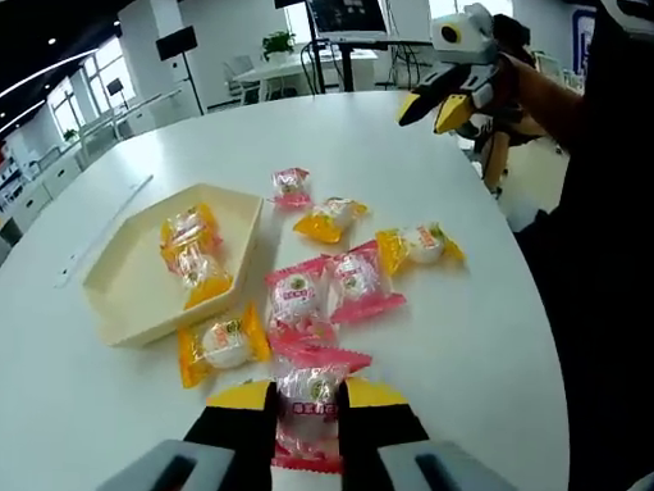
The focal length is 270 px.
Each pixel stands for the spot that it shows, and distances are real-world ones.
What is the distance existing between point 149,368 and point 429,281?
237 mm

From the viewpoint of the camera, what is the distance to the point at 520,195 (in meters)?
1.450

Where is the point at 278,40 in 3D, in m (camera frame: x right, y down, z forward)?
(-0.445, -2.075, 2.121)

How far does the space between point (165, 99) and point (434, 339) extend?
3747mm

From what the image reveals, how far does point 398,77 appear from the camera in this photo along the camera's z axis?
3717 mm

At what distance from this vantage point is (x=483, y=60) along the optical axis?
217 mm

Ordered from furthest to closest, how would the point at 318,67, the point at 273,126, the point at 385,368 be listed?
the point at 318,67 → the point at 273,126 → the point at 385,368

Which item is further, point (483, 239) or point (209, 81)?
point (209, 81)

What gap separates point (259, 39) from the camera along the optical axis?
347.2 cm

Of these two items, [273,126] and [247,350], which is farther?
[273,126]

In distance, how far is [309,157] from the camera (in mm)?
387

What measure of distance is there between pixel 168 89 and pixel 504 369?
4.442 meters

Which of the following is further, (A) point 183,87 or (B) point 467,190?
(A) point 183,87

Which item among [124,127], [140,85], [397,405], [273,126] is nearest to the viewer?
[397,405]

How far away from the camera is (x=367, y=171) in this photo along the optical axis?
33.7 centimetres

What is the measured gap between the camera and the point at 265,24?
10.861ft

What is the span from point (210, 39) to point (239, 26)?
0.578 metres

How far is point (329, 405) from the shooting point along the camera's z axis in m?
0.093

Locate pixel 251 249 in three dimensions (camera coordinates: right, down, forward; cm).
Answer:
(-6.5, 0.3, 22.6)

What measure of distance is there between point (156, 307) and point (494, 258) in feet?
1.012

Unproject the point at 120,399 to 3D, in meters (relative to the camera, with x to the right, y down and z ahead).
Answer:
(-0.163, 0.125, 0.143)

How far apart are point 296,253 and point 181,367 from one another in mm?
139

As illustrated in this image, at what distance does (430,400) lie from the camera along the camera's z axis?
137 mm
